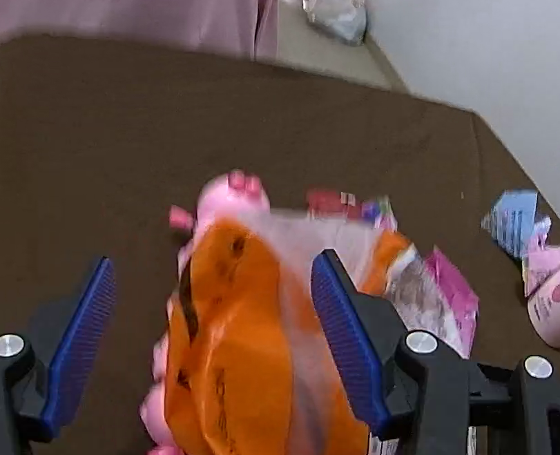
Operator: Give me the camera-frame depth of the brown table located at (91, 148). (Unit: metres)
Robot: 0.237 metres
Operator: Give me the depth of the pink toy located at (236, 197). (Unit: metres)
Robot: 0.207 metres
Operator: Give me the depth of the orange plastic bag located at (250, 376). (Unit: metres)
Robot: 0.133 metres
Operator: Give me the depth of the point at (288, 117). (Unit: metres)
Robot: 0.337 metres
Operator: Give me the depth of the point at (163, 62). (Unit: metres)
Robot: 0.332 metres
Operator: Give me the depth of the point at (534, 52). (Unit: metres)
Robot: 0.850 metres
